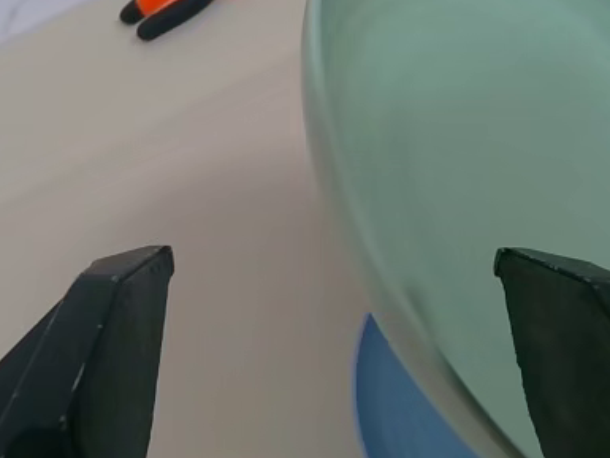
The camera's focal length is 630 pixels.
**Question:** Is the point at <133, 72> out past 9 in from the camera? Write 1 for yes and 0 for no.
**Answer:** 1

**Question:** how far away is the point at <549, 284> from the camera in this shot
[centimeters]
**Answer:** The depth is 8.9 cm.

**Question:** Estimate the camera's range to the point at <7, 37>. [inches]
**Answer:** Around 20.1 in.

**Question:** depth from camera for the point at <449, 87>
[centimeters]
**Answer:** 19.0 cm or so.

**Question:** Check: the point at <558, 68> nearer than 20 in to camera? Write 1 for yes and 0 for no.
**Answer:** 1

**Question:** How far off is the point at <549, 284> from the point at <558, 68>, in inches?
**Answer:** The distance is about 6.1 in.

